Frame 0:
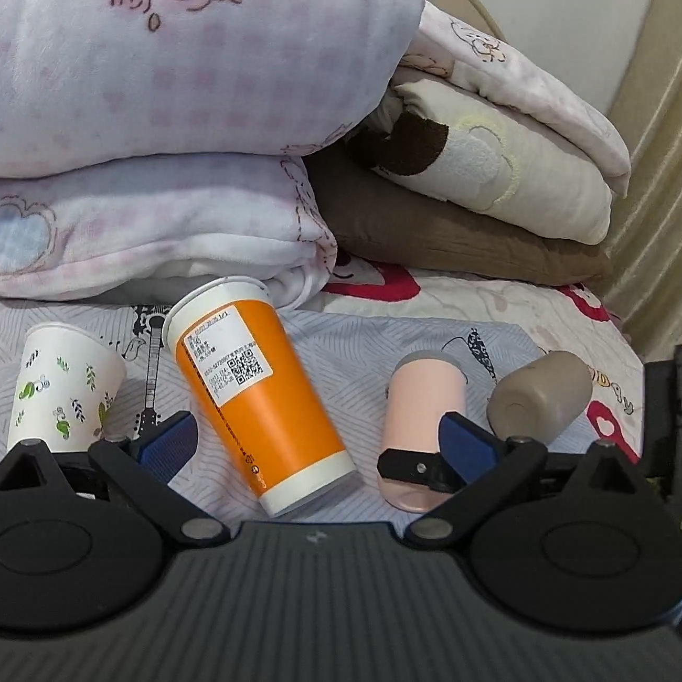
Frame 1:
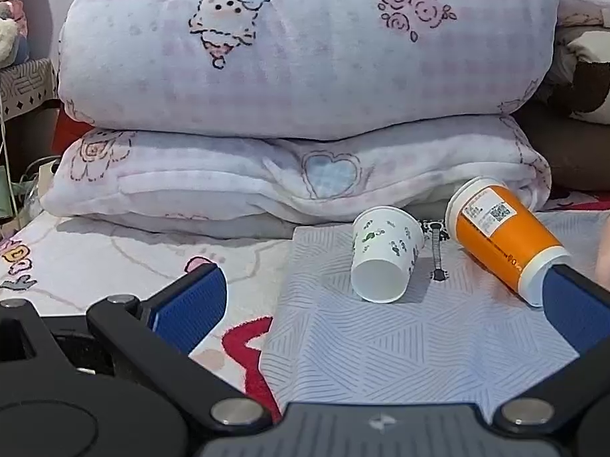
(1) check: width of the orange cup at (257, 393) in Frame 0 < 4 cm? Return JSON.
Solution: {"value": false}
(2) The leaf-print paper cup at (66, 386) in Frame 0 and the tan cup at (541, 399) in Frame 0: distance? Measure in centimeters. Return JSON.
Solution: {"value_cm": 33.8}
